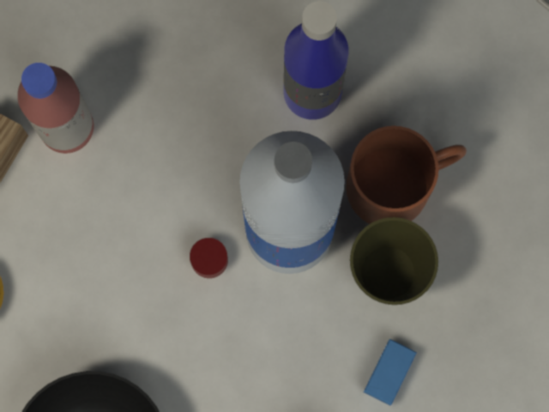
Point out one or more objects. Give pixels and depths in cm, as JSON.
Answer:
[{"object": "cylinder", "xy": [208, 257], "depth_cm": 136.3}, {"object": "mug", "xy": [395, 173], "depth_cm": 139.9}]

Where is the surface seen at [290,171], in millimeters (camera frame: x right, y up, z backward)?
(12, 27, -1085)

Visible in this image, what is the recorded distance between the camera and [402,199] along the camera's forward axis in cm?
139.4

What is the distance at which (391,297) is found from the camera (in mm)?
1374

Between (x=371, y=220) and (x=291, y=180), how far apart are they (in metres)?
0.29

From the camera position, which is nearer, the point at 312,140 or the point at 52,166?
the point at 312,140

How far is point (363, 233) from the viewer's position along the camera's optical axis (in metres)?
1.31

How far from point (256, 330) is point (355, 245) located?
0.14 metres

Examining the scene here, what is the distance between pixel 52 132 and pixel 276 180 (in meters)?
0.30

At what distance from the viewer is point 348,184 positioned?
1360mm

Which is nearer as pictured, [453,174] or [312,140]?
[312,140]

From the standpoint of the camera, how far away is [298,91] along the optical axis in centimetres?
132.7

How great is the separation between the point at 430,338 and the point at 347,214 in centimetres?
14.9

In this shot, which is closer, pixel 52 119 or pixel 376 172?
pixel 52 119

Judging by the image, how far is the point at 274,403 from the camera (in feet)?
4.46

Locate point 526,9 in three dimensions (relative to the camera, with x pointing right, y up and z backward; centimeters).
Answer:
(26.1, 20.4, -143.7)

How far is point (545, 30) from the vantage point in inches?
56.39

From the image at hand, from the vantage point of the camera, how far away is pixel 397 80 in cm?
142.2
